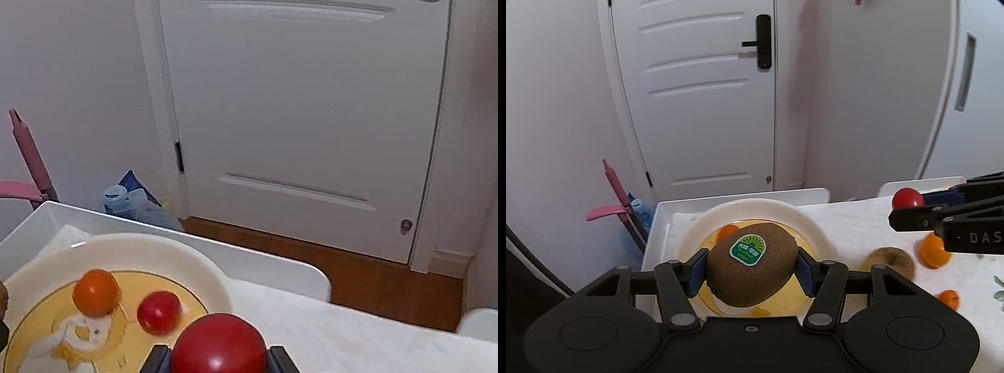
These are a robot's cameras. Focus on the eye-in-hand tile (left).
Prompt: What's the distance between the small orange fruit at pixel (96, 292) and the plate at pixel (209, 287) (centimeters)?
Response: About 8.5 centimeters.

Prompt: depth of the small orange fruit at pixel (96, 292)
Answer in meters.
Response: That's 0.342 meters.

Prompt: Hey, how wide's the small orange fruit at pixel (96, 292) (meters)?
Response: About 0.038 meters, judging by the image.

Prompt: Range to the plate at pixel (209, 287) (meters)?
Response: Roughly 0.350 meters from the viewpoint.

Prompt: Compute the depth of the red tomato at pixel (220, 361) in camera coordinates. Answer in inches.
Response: I'd estimate 5.1 inches.

